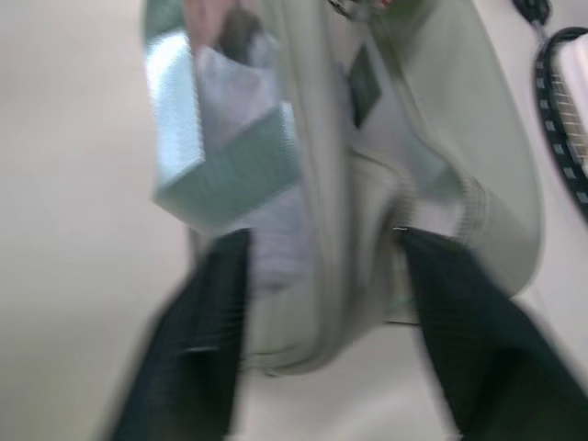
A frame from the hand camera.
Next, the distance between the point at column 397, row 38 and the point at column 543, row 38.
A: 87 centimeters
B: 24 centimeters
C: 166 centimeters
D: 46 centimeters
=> D
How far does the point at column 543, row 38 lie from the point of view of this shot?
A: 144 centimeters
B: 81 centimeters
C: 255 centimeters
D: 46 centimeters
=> D
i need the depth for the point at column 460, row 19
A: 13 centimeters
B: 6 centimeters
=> A
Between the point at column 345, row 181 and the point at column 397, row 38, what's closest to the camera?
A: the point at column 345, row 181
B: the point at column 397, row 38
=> A
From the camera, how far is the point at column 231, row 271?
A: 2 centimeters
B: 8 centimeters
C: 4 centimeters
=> B
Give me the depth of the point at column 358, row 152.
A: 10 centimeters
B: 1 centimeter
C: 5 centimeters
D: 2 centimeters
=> A
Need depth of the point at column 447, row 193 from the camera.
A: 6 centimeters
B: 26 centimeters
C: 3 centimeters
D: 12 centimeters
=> D
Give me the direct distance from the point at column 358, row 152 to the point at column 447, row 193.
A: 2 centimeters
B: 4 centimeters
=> B
